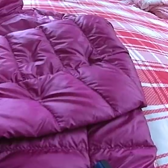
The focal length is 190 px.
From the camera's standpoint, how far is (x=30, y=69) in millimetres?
170

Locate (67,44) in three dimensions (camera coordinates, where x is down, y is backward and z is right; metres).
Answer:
(-0.044, -0.202, -0.016)

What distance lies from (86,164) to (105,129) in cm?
3.2

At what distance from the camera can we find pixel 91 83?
0.533 ft

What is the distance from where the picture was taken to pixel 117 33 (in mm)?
390

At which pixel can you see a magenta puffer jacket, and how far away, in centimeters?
(26, 95), 14.2 centimeters

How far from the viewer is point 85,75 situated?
17.1 cm

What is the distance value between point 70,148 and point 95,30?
0.155 m

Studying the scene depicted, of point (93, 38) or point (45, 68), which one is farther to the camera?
point (93, 38)

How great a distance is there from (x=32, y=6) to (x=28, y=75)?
37.4 cm

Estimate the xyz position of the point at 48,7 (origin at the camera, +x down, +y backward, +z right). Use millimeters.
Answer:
(-210, -470, -85)

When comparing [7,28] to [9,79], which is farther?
[7,28]

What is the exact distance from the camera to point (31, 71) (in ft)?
0.553

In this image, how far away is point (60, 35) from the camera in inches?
8.31

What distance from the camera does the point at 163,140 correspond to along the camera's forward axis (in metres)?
0.161

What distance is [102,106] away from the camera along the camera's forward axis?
5.61 inches

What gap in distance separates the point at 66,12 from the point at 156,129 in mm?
379
